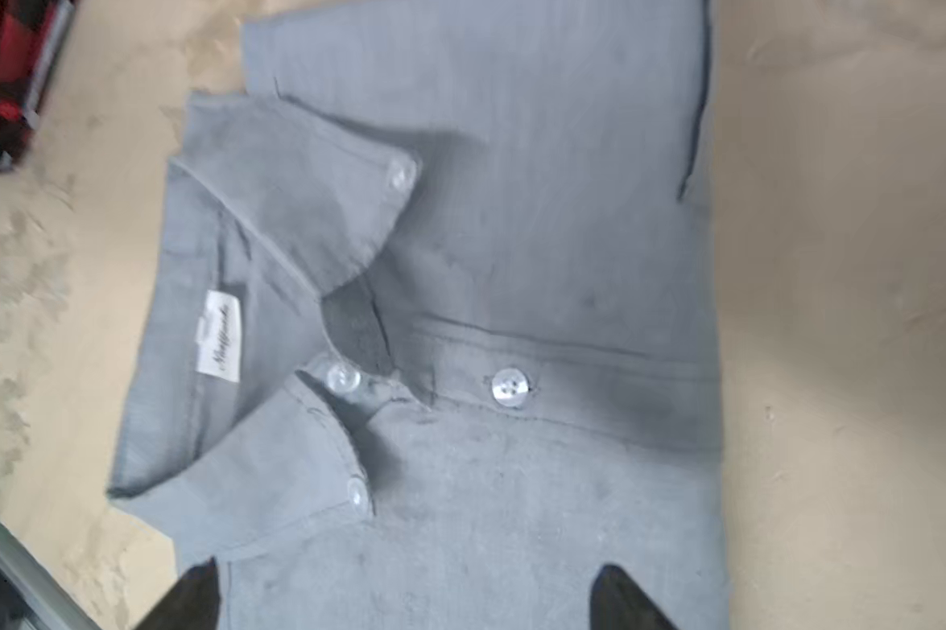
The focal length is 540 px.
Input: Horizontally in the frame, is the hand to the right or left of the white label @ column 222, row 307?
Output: right
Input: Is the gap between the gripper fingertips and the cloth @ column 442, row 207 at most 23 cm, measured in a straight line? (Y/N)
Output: Y.
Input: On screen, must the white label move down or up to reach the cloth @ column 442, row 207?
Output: up
